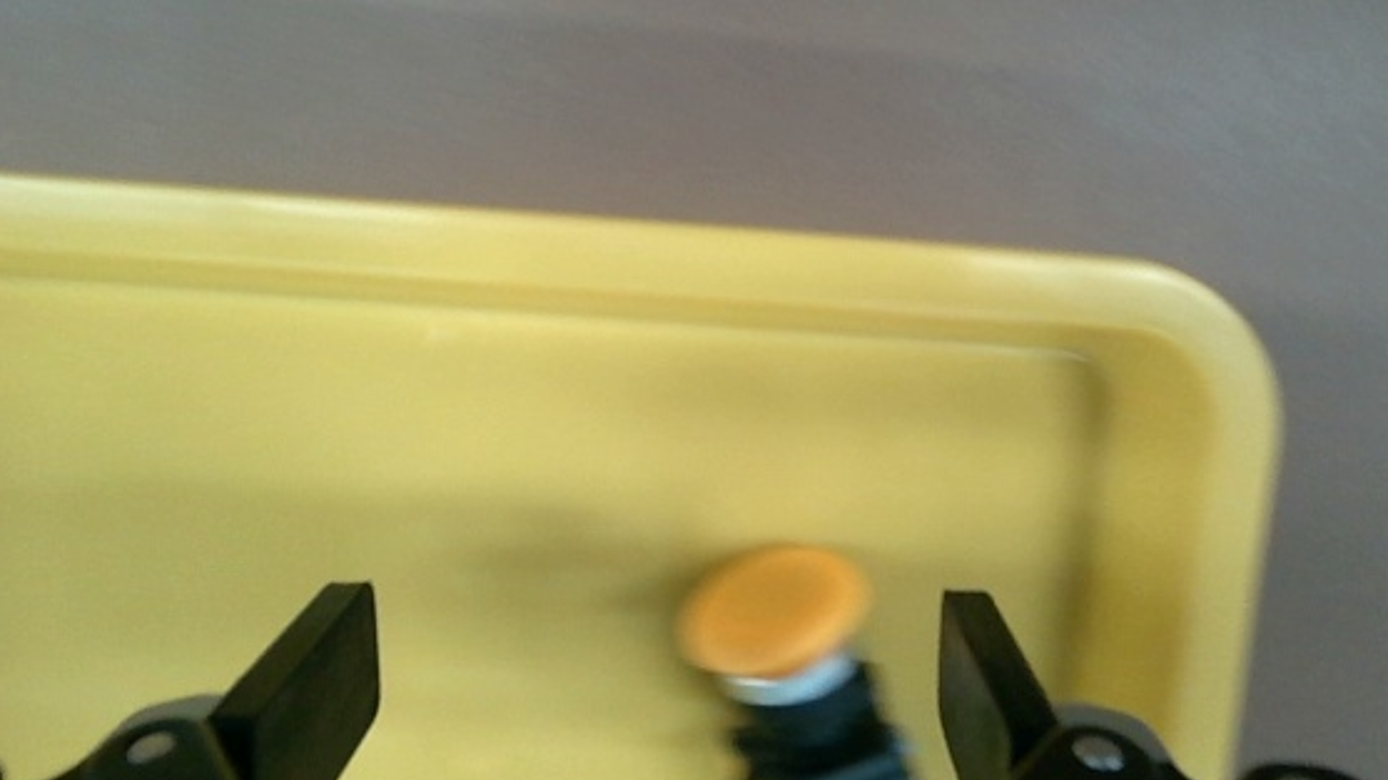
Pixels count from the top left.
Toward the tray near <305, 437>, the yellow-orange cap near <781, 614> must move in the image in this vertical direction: up.
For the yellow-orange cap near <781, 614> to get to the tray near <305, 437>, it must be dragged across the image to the left.
